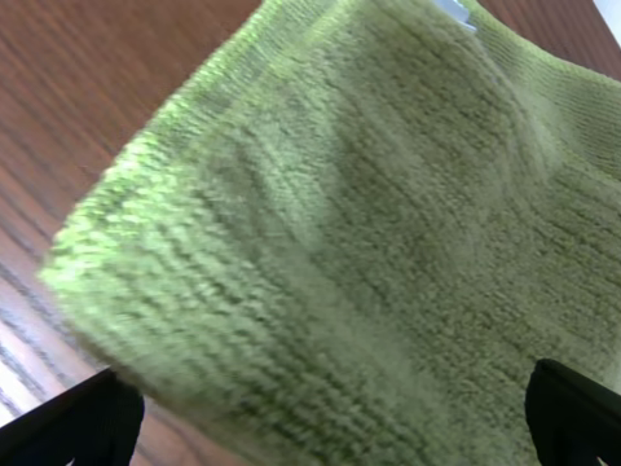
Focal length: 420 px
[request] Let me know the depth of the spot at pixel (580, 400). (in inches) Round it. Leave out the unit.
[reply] 3
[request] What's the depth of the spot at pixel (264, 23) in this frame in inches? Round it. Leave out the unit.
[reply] 7
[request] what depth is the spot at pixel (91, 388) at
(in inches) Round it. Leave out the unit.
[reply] 3
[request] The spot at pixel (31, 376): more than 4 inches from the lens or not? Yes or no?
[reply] yes
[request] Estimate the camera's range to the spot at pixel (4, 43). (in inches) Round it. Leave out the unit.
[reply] 6
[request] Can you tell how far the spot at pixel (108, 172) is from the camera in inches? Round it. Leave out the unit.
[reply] 6
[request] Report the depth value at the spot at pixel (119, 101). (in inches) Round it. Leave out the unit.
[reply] 6
